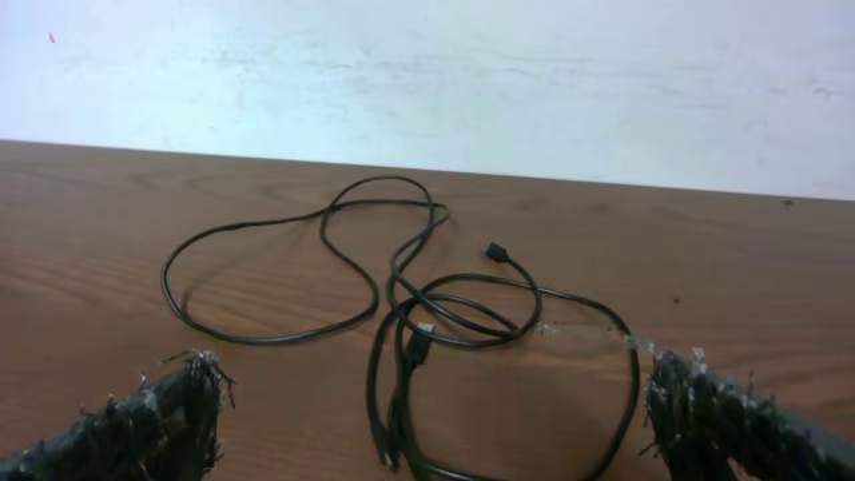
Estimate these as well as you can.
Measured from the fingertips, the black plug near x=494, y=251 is 34.2 centimeters away.
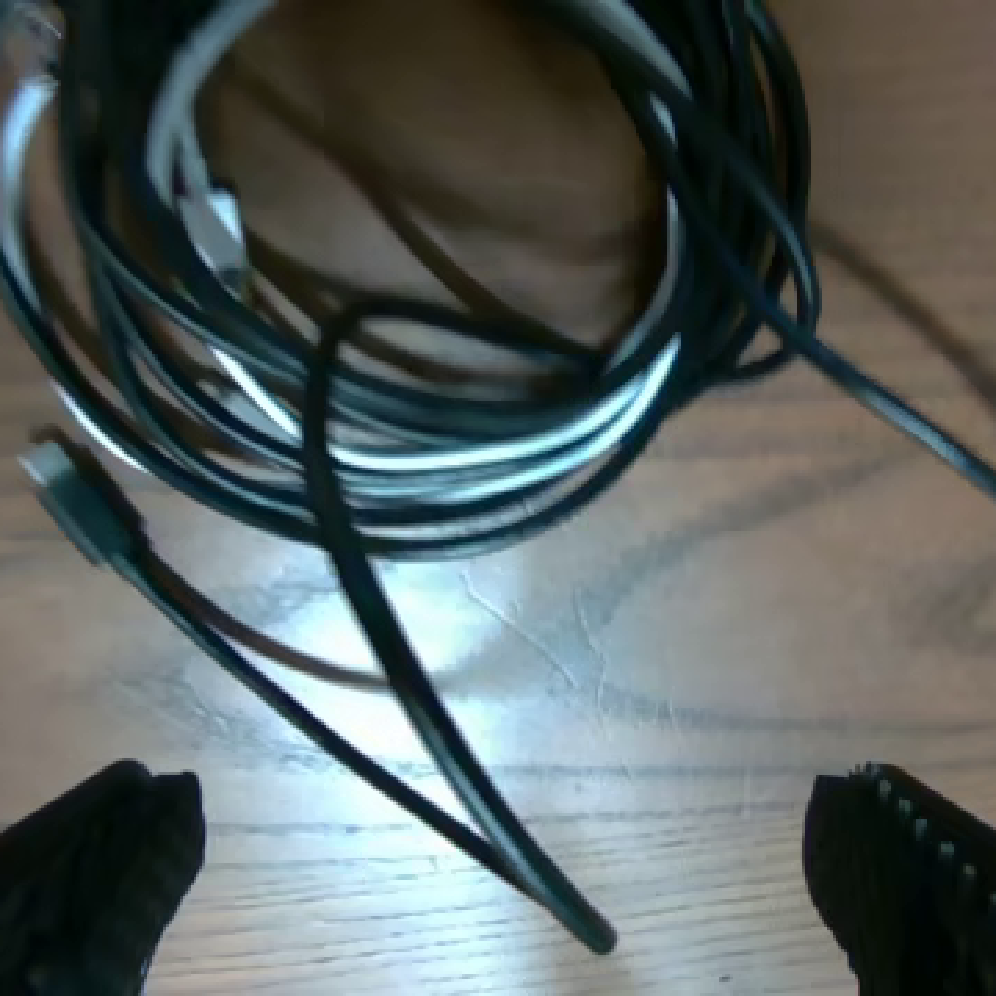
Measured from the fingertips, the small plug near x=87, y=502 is 13.5 centimeters away.
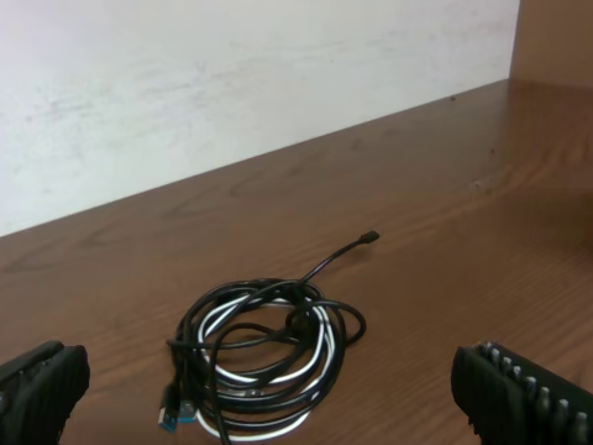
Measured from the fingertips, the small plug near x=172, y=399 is 22.4 centimeters away.
